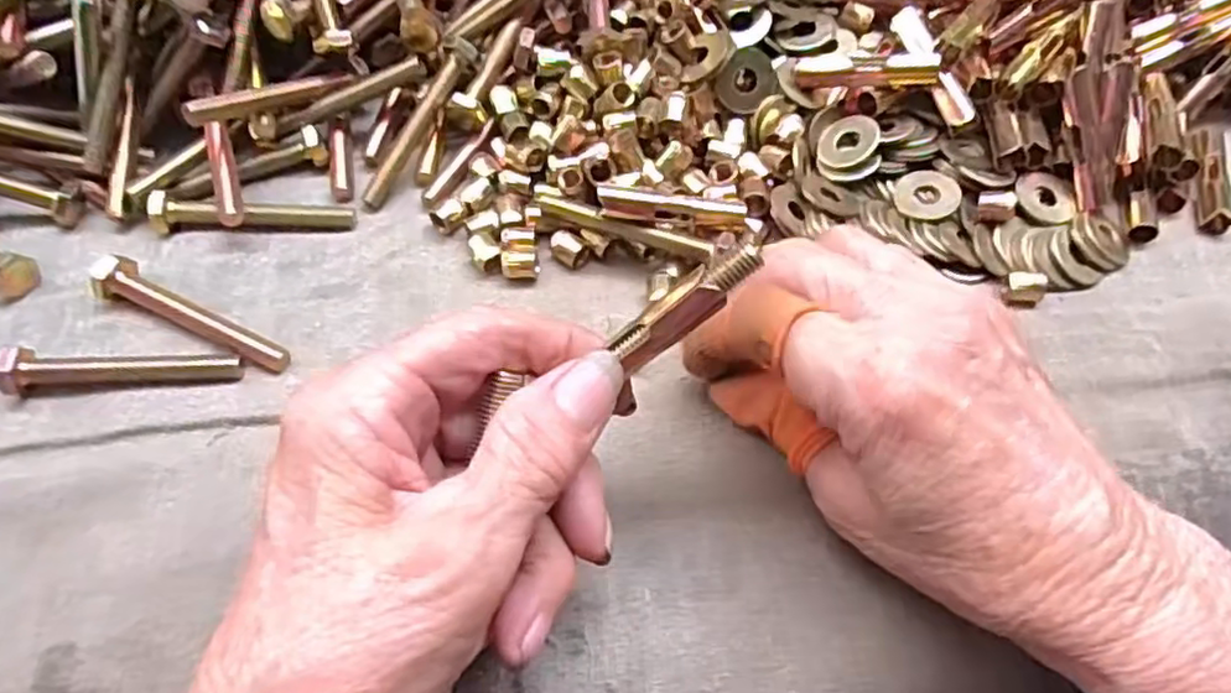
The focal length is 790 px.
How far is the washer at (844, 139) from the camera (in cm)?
27.5
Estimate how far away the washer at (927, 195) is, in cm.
26.8
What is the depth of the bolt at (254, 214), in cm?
26.3
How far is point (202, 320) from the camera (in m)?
0.236
